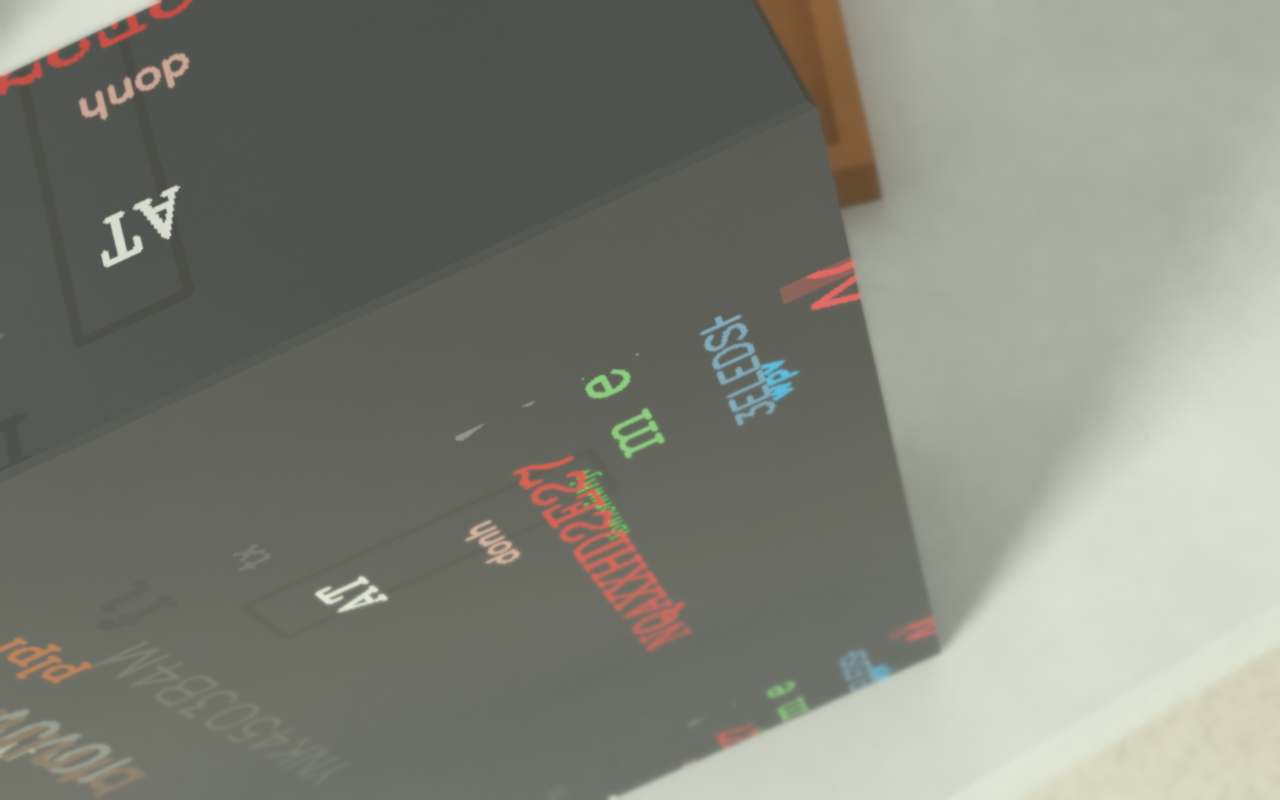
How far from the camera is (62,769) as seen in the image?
243mm

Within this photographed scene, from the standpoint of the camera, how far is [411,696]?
267mm

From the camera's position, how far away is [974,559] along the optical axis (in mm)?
359

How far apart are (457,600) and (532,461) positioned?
38 millimetres

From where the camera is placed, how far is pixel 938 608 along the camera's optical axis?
356 mm

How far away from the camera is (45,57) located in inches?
8.05

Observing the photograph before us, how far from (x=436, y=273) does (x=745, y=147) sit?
0.121 ft

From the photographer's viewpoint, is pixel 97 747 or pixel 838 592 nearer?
pixel 97 747

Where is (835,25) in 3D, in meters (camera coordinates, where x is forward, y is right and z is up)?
(0.413, 0.051, 0.098)

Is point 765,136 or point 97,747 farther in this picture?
point 97,747

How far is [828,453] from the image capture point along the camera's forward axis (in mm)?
246

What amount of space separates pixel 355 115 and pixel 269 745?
0.399 feet

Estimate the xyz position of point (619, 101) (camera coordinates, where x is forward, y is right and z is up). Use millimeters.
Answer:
(179, -2, 34)

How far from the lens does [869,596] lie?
0.305 m

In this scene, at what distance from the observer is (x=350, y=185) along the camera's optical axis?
7.21 inches

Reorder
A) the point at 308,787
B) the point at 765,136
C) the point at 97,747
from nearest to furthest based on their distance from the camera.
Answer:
the point at 765,136, the point at 97,747, the point at 308,787

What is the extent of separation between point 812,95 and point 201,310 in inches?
10.66

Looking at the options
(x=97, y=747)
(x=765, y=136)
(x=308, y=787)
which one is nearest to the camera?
(x=765, y=136)

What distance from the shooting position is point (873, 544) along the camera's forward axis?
0.284 metres

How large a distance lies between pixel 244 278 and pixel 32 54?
1.215ft

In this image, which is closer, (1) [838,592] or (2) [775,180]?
(2) [775,180]

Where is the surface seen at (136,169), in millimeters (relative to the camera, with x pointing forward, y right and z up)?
(192, -61, 28)

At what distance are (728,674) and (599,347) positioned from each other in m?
0.132
